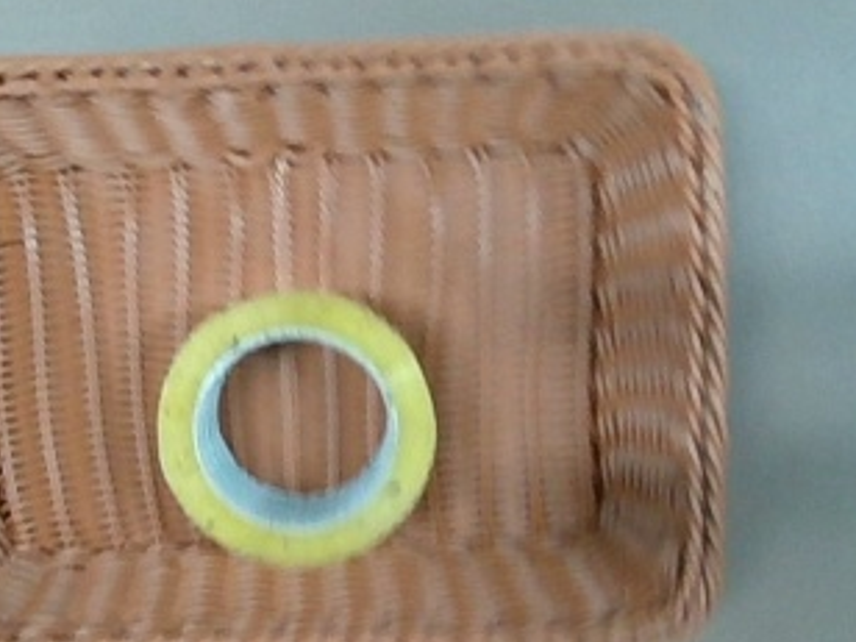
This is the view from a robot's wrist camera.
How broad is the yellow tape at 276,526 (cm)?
11.1 cm.
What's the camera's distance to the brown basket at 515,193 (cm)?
46.7 cm.
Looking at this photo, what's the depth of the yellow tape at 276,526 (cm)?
44.2 cm.
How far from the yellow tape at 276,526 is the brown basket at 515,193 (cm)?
17.7 cm.
